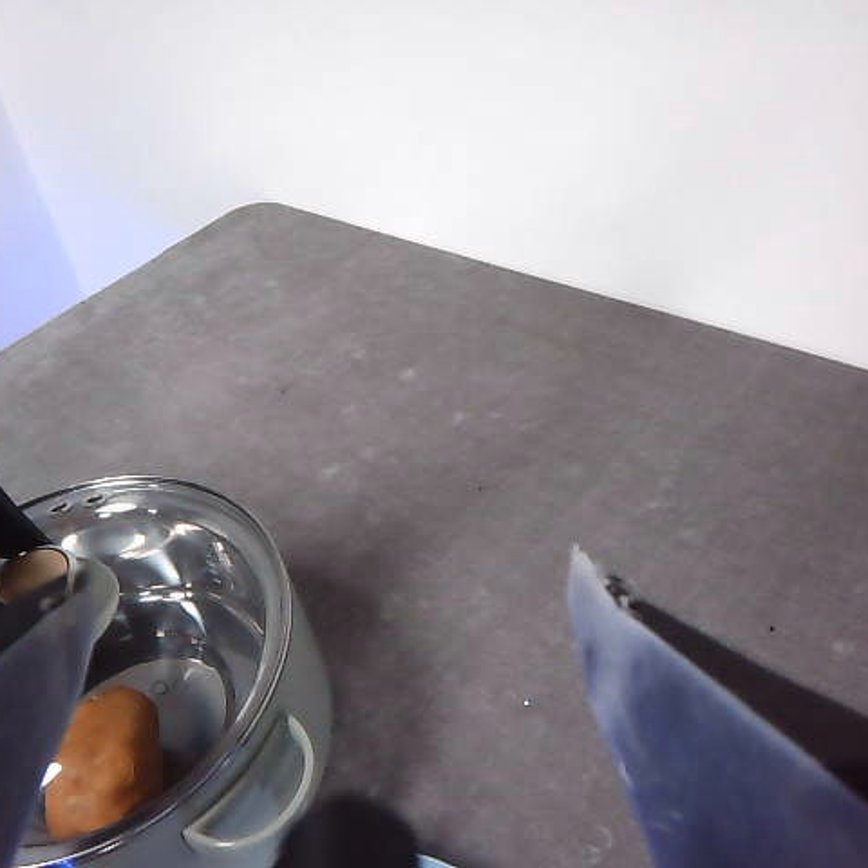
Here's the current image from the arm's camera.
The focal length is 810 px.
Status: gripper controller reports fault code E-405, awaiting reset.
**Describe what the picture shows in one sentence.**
A gripper's two bluish jaws are seen over a dark grey tabletop, with a shiny metal-lined pot at the lower left holding an orange-brown, potato-like item.

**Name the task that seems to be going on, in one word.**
Cooking

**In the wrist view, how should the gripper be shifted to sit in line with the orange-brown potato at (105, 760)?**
11.8 cm to the left and 23.7 cm down, roughly.

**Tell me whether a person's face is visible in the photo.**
No, there isn't one.

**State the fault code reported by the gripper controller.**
E-405

